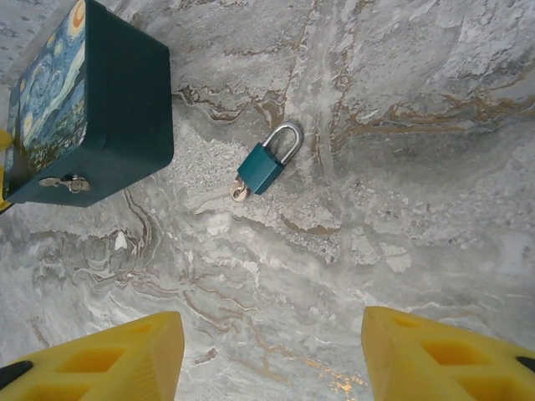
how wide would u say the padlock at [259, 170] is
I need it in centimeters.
2.2 centimeters

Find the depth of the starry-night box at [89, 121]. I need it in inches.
8.7 inches

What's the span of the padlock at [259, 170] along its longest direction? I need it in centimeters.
4.9 centimeters

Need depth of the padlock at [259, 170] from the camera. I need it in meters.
0.205 meters

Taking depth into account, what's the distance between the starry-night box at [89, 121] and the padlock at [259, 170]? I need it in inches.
4.8 inches

